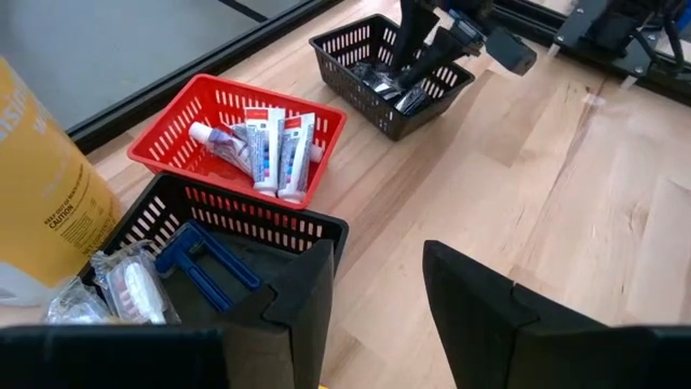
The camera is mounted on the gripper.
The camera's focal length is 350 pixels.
### Looking at this photo, is the tall yellow canister at pixel x=44, y=185 farther from the camera than the spot at x=322, y=120? (yes/no)
no

### Give the depth of the spot at x=631, y=26 relative to the camera. (Unit: millimeters) Roughly is fine. Just the number.
454

### How far is the wooden table at pixel x=561, y=216 from me, looking through this camera? (Unit: millimeters) Roughly is fine. Just the number.
345

### Between the spot at x=149, y=115 and the red plastic basket at pixel x=177, y=119, which is at greater depth?
spot at x=149, y=115

### depth from camera for the spot at x=435, y=146
(Unit: millimeters) Roughly is fine. Just the number.
385

